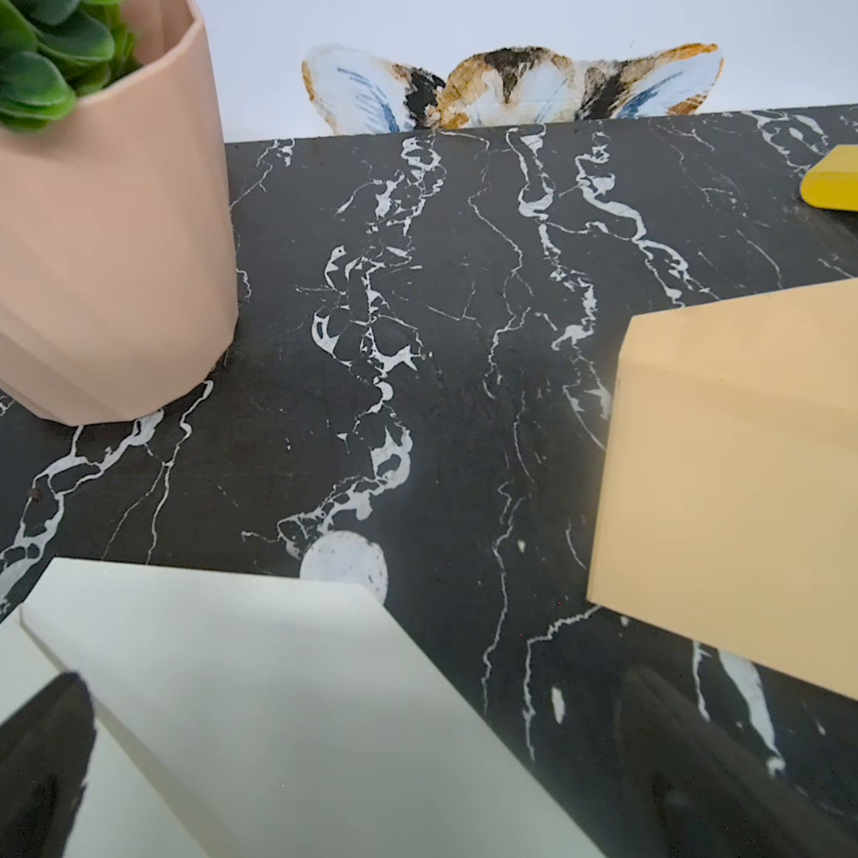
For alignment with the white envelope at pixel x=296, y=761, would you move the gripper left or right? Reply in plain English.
To grasp the white envelope at pixel x=296, y=761, the jaws have to slide left.
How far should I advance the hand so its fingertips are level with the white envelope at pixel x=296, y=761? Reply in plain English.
The axial distance from the jaws to the white envelope at pixel x=296, y=761 is 2.9 centimeters.
